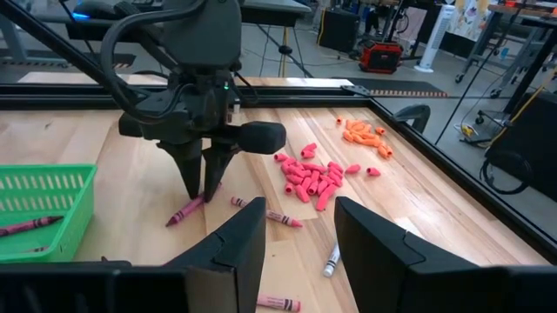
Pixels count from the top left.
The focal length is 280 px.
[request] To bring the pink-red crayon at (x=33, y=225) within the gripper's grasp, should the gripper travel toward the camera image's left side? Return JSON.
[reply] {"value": "yes"}
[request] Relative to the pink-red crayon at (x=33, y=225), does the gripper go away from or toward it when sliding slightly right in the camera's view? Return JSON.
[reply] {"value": "away from"}
